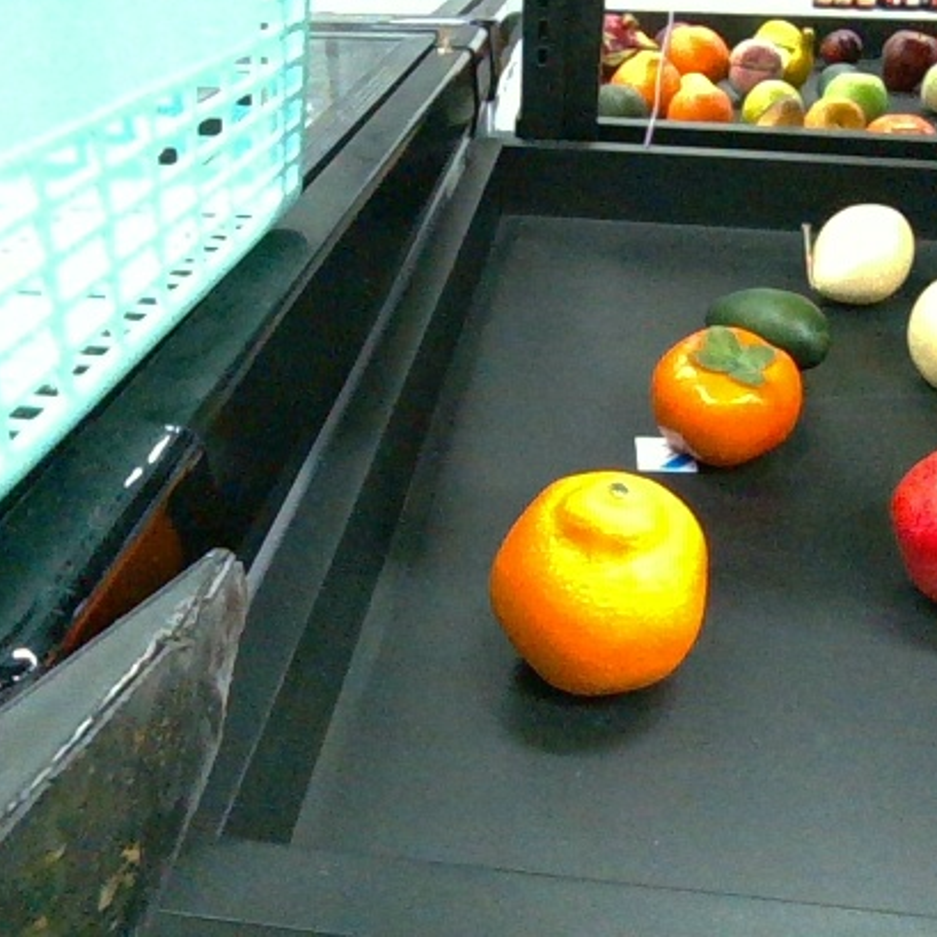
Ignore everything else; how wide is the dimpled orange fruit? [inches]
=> roughly 3.7 inches
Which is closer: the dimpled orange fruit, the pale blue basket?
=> the pale blue basket
